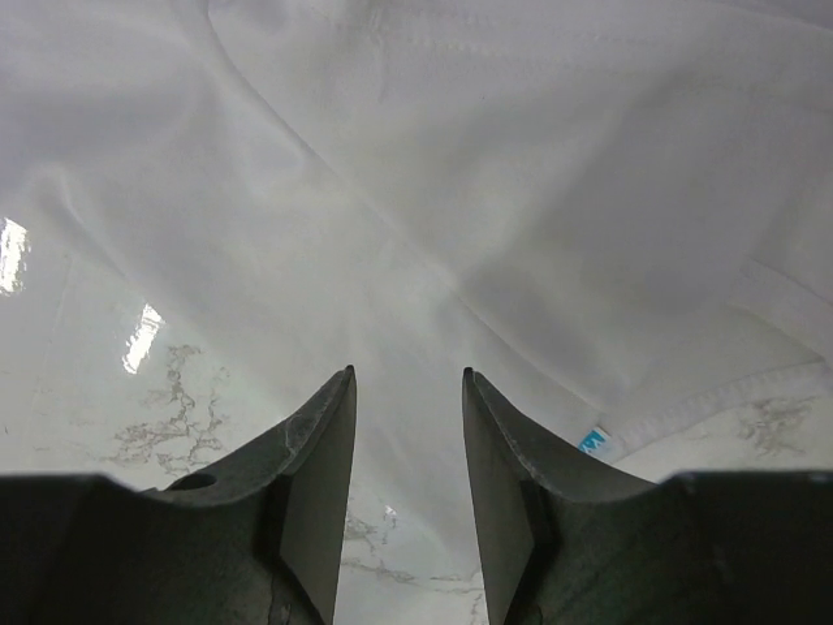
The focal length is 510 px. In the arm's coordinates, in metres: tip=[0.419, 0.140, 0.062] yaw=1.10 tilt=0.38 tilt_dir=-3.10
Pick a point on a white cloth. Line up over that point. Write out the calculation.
White cloth: at (544, 194)
Going straight down, the gripper lands at: (434, 300)
Offset right in the picture ≈ 0.035 m
Offset up in the picture ≈ 0.044 m
Picture right, in the arm's axes = (cos(yaw), sin(yaw)) = (cos(1.10), sin(1.10)) = (0.454, 0.891)
Picture up, in the arm's axes = (-sin(yaw), cos(yaw)) = (-0.891, 0.454)
Move = offset right · picture right + offset up · picture up = 0.035 · (0.454, 0.891) + 0.044 · (-0.891, 0.454) = (-0.023, 0.051) m
Goal = tip + move = (0.419, 0.140) + (-0.023, 0.051) = (0.396, 0.191) m
Length of the move = √((-0.023)² + 0.051²) = 0.056 m
Lined up before moving (within 0.02 m)? 0.056 ≥ 0.02, so no
